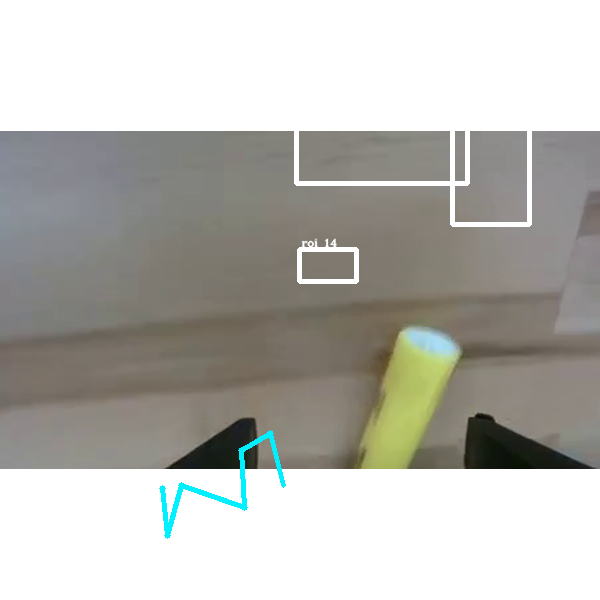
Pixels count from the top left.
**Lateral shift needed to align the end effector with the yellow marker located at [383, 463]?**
Right 0.009 m.

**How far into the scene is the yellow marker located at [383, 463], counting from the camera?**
Approx. 0.148 m.

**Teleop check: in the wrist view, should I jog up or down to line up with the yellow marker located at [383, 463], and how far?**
Down 0.027 m.

